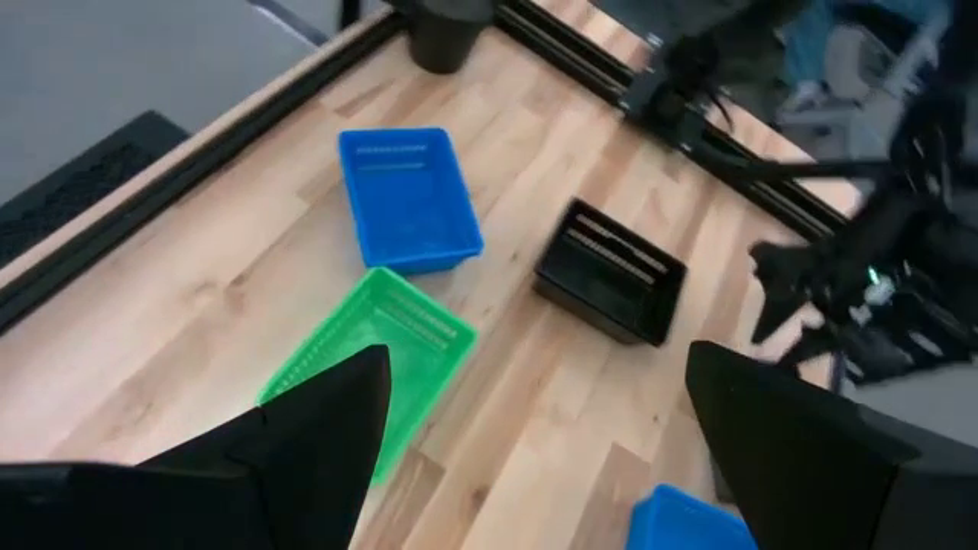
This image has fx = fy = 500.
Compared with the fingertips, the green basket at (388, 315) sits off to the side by 11.4 centimetres left.
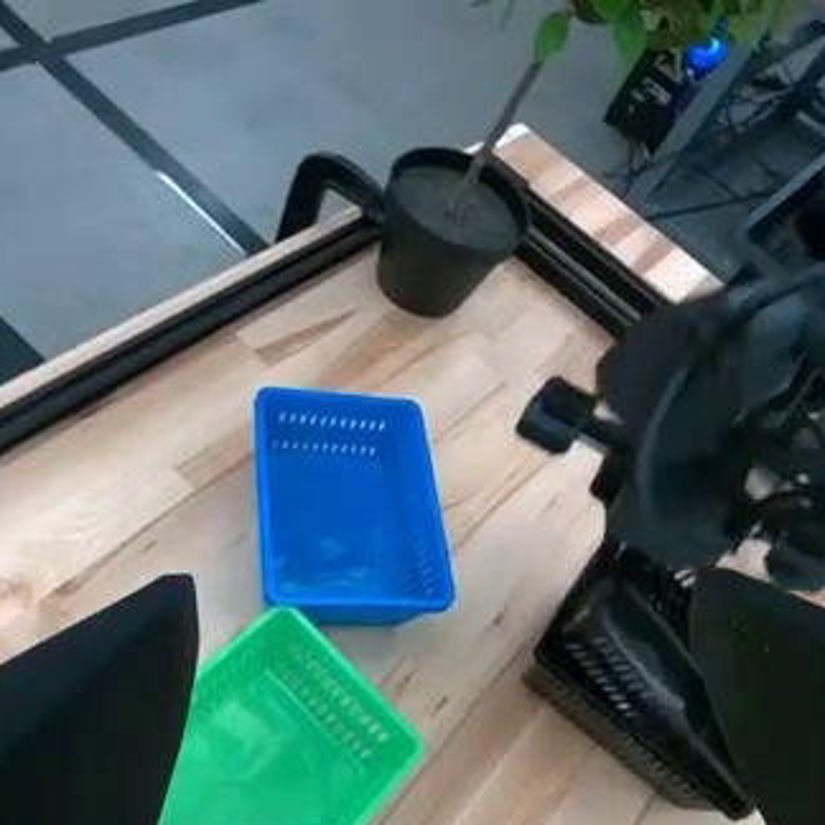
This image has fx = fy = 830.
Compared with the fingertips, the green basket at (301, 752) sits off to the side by 5.1 centimetres left.
